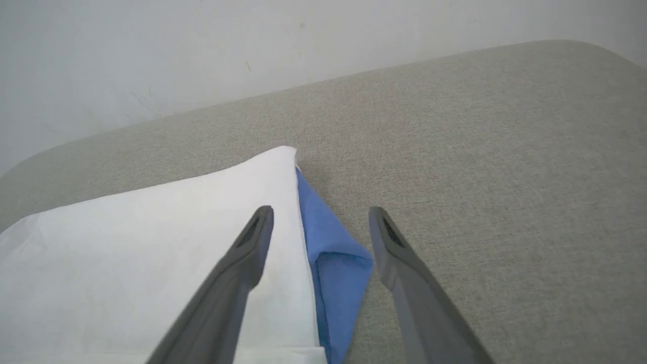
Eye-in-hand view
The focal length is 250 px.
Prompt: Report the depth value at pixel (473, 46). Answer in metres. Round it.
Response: About 0.49 metres from the camera.

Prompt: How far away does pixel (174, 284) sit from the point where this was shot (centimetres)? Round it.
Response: Maybe 19 centimetres.

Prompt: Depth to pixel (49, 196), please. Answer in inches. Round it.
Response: It's about 12 inches away.

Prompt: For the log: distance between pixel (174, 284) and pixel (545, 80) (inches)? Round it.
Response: 17 inches or so.

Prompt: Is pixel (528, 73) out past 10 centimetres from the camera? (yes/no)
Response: Yes.

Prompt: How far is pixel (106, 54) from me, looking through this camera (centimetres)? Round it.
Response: Depth: 46 centimetres.

